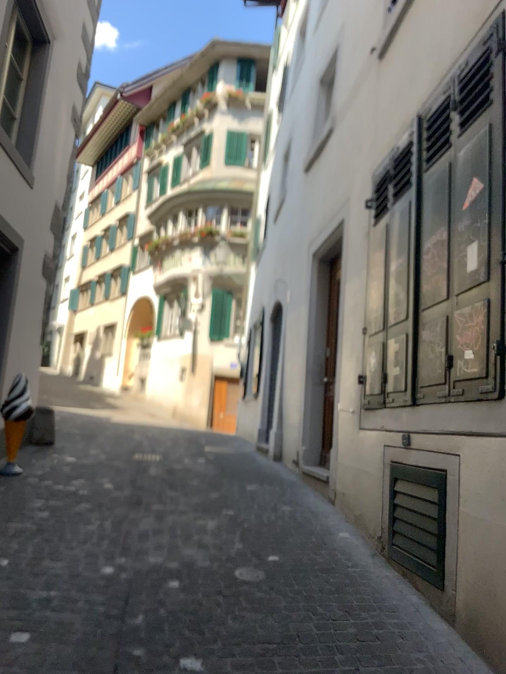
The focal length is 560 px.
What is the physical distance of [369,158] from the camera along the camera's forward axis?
4.97 metres

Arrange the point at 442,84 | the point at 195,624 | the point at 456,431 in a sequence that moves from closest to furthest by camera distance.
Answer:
the point at 195,624, the point at 456,431, the point at 442,84

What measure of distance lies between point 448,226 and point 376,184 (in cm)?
155

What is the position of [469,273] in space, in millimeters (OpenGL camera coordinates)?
(1139, 325, -2990)

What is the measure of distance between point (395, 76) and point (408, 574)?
145 inches

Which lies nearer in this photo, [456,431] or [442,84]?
[456,431]

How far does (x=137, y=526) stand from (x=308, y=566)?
134cm

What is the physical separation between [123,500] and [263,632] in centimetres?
237

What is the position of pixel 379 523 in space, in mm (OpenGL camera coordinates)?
(886, -1335, -3988)

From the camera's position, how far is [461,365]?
9.85 ft

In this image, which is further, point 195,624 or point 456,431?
point 456,431

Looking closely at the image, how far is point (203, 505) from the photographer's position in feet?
15.9

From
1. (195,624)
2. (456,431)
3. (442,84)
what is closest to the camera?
(195,624)

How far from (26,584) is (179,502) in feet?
6.34

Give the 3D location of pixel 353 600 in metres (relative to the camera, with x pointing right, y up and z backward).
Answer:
(0.54, -1.46, -3.10)

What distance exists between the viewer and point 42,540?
368cm

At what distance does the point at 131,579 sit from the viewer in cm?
323

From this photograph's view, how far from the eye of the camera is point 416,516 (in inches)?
135

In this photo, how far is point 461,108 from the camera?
3271 millimetres

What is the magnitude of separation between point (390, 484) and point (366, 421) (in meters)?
0.67

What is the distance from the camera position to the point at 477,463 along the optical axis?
2.76 m

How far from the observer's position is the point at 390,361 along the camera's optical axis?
406 cm
